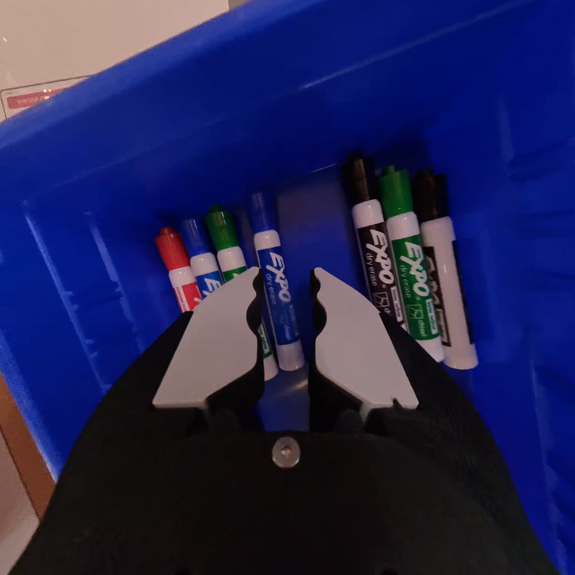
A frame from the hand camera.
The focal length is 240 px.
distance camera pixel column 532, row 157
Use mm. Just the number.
91
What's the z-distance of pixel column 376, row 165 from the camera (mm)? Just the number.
152
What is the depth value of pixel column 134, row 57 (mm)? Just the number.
64
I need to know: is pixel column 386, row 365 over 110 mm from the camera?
No
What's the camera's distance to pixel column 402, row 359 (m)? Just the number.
0.075
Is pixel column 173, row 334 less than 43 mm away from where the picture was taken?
No
